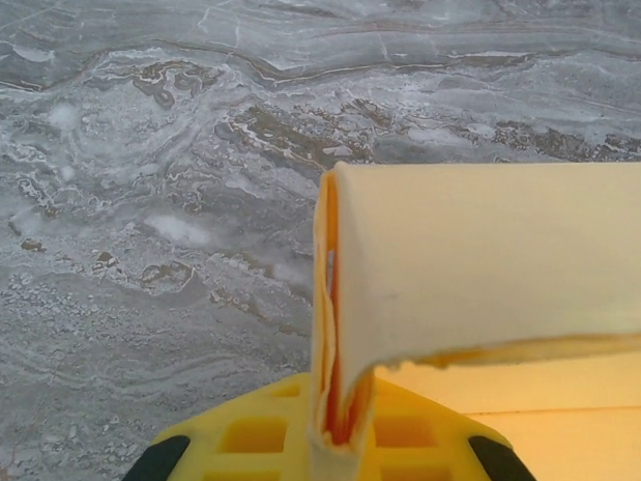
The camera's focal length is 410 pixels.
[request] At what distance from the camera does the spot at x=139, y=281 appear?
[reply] approx. 17.6 centimetres
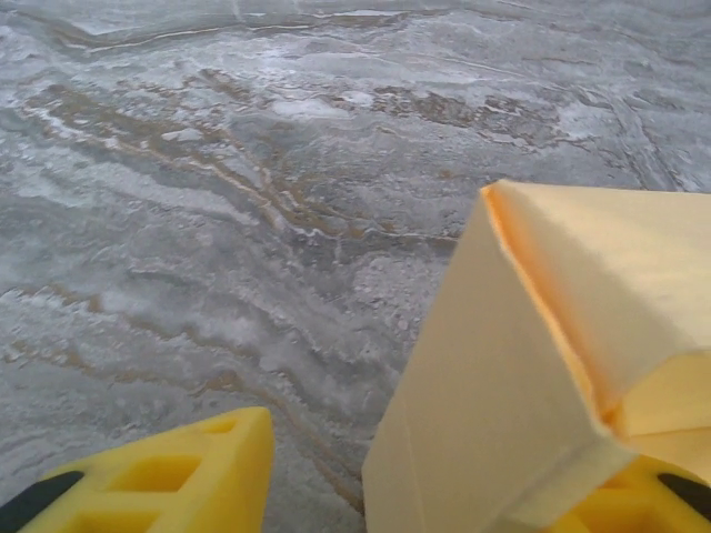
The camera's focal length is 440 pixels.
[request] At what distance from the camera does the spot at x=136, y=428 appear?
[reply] approx. 12.6 centimetres
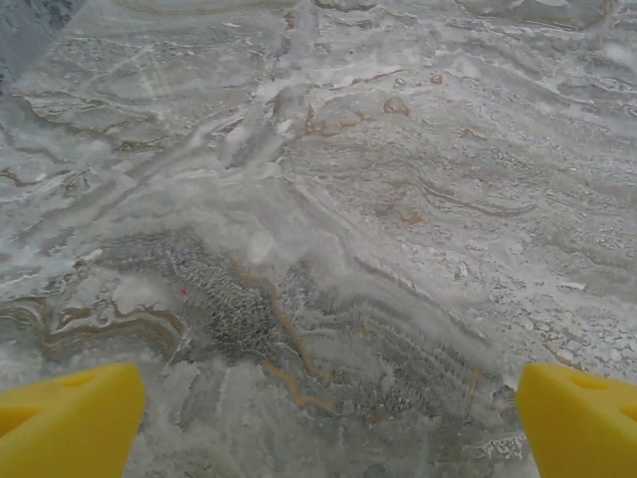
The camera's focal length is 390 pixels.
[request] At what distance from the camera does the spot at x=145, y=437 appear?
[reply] approx. 12.8 centimetres
